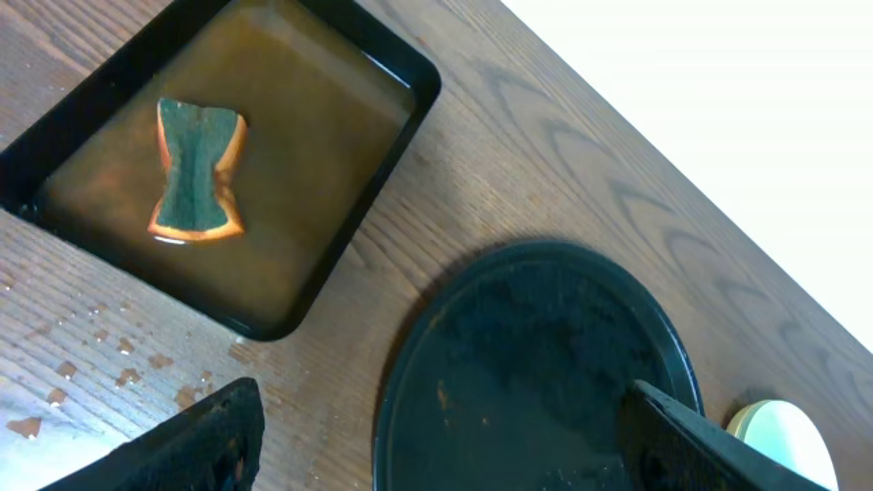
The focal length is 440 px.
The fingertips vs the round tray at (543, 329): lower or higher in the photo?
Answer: In the photo, the fingertips appear lower than the round tray at (543, 329).
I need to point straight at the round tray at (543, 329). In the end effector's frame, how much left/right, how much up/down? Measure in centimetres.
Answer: Move the gripper 9.7 centimetres to the right and 18.3 centimetres down.
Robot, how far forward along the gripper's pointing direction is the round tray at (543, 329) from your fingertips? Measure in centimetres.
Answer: Looks like 27.1 centimetres.
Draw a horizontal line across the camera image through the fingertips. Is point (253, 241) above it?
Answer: Yes.
